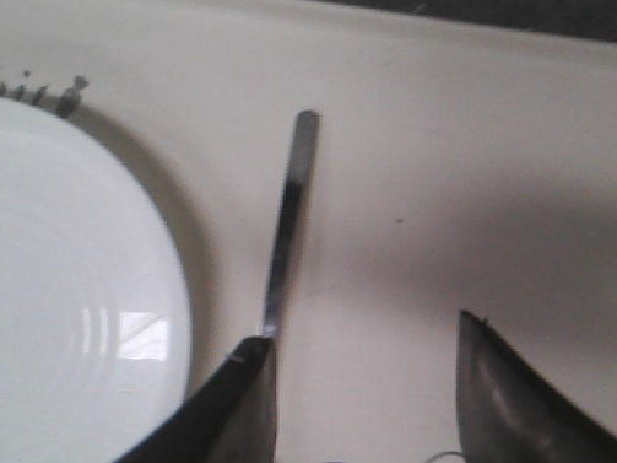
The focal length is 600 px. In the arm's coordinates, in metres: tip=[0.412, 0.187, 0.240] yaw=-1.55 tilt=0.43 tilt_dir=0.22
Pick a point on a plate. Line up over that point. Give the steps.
Plate: at (81, 301)
Where the gripper would land: (400, 312)
Gap right in the image ≈ -0.124 m
Gap up in the image ≈ 0.008 m
Image right, in the arm's axes = (cos(yaw), sin(yaw)) = (cos(-1.55), sin(-1.55)) = (0.021, -1.000)
Image up, in the arm's axes = (-sin(yaw), cos(yaw)) = (1.000, 0.021)
Move = gap right × image right + gap up × image up = -0.124 × (0.021, -1.000) + 0.008 × (1.000, 0.021) = (0.005, 0.124) m
Target = tip + move = (0.412, 0.187) + (0.005, 0.124) = (0.417, 0.311) m
Distance to move = √(0.005² + 0.124²) = 0.124 m
Lined up before the move (within 0.02 m)? 0.124 ≥ 0.02, so no
